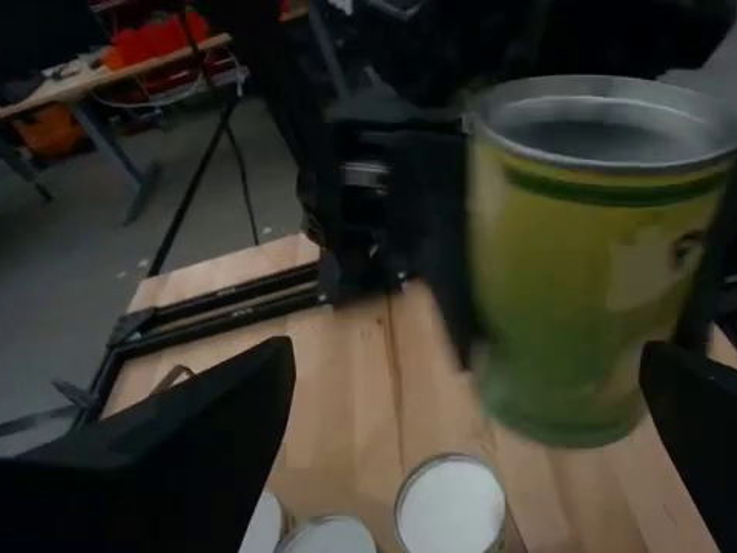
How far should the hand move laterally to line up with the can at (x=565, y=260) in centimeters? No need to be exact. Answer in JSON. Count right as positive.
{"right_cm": 2}
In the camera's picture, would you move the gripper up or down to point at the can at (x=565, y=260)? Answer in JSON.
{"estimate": "up"}
